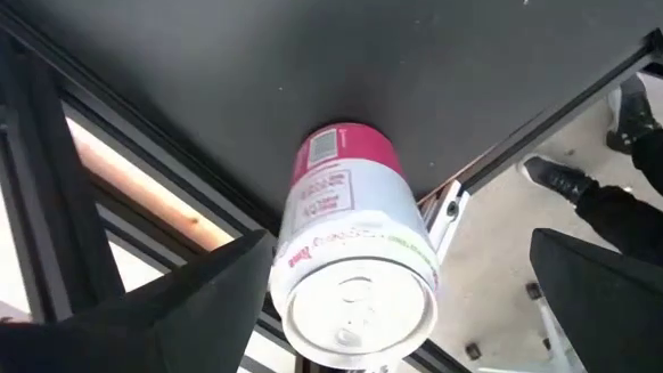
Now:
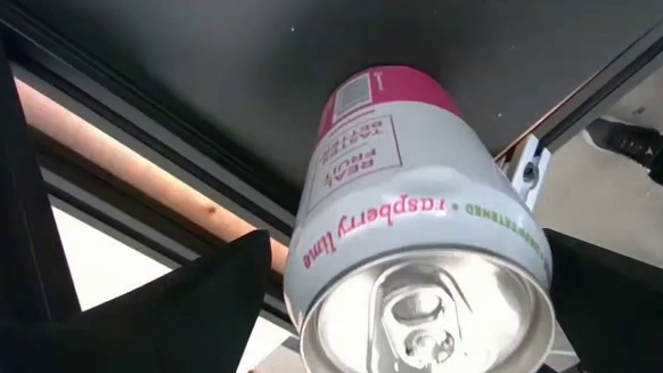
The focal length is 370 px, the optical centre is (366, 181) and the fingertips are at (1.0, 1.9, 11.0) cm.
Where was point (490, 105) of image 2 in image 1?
[423, 155]
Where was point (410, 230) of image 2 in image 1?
[355, 248]
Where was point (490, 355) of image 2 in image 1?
[400, 331]
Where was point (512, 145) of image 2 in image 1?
[441, 187]
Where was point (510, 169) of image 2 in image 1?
[438, 205]
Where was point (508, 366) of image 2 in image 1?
[408, 340]
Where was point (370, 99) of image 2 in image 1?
[336, 154]
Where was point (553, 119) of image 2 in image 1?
[476, 167]
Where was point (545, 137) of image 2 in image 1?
[468, 181]
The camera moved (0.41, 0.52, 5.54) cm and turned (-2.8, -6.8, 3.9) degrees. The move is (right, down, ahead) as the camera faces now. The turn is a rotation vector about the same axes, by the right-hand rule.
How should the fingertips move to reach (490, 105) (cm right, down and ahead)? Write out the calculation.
Same point in image 1: (423, 155)
Lens distortion: small
Without the rotation = (423, 155) rotated by (2.8, 6.8, -3.9) degrees = (467, 130)
Shift in y = 130 - 105 = 25 px
Pixels from centre = 130 - 181 = -51 px
Depth = (focal length * move down - pixels from centre * move ahead) / shift = (370 * 0.52 - (-51) * 5.54) / 25 = (192.4 - (-282.54)) / 25 = 474.94 / 25 = 19.0 cm
Right of the camera = (x - centre x) * depth / focal length = (490 - 366) * 19.0 / 370 = 6.4 cm
Down from the camera = (y - centre y) * depth / focal length = (105 - 181) * 19.0 / 370 = -3.9 cm
From the fingertips = (right, down, depth) - fingertips = (6.4, -3.9, 19.0) - (1.0, 1.9, 11.0) = (5.4, -5.8, 8.0) cm
Between the fingers? no
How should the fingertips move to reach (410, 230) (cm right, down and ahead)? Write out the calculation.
Same point in image 1: (355, 248)
Lens distortion: small
Without the rotation = (355, 248) rotated by (2.8, 6.8, -3.9) degrees = (403, 229)
Shift in x = 403 - 410 = -7 px, too small to triangulate
Estimated depth: about 7.7 cm
Right of the camera = (x - centre x) * depth / focal length = (410 - 366) * 7.7 / 370 = 0.9 cm
Down from the camera = (y - centre y) * depth / focal length = (230 - 181) * 7.7 / 370 = 1.0 cm
From the fingertips = (right, down, depth) - fingertips = (0.9, 1.0, 7.7) - (1.0, 1.9, 11.0) = (-0.1, -0.9, -3.3) cm
Between the fingers? no
